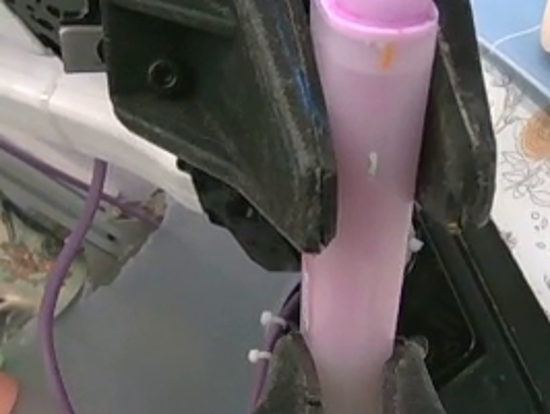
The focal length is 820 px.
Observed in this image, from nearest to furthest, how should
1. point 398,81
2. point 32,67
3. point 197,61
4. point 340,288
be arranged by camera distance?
point 398,81 → point 340,288 → point 197,61 → point 32,67

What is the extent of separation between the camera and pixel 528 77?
485 mm

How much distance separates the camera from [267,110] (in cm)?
11.4

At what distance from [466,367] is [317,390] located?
1.050ft

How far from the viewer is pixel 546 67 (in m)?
0.480

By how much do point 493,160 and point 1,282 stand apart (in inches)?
29.48

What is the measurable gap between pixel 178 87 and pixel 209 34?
1.6cm

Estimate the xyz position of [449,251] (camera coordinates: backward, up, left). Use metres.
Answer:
(-0.471, -0.026, -0.103)

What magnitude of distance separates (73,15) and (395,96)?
0.212m

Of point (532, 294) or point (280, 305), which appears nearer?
point (532, 294)

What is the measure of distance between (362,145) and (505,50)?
44.3 cm

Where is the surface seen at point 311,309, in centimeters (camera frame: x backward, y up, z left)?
(-13.4, -1.7, -0.6)

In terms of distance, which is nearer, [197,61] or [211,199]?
[197,61]

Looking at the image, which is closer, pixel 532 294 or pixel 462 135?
pixel 462 135

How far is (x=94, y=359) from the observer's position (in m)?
0.729

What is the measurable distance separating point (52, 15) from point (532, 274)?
260 millimetres

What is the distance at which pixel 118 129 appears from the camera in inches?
16.56

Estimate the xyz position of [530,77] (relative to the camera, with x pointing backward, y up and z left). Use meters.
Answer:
(-0.484, 0.078, -0.155)

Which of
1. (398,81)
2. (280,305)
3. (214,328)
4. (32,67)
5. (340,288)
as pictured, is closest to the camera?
(398,81)

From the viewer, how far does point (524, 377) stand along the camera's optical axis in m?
0.387

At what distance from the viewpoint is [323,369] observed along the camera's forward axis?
127mm

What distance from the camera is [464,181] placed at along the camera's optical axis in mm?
104

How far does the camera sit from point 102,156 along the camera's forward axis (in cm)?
45.6
